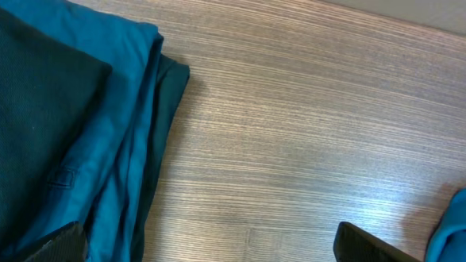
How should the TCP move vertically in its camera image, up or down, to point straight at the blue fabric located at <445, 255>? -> down
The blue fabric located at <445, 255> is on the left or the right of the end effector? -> right
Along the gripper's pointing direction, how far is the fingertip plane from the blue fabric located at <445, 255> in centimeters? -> 14.0
